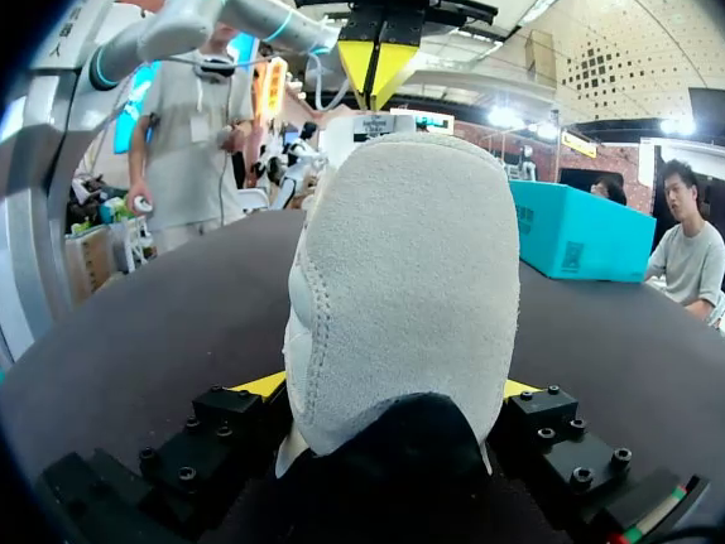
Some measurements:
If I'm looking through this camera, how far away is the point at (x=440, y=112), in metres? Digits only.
5.56

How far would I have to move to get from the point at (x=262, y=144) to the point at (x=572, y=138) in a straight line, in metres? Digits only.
6.31

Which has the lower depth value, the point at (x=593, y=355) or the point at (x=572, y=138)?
point at (x=593, y=355)

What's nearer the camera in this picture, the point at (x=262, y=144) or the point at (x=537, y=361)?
point at (x=537, y=361)

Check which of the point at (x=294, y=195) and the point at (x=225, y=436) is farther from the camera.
point at (x=294, y=195)

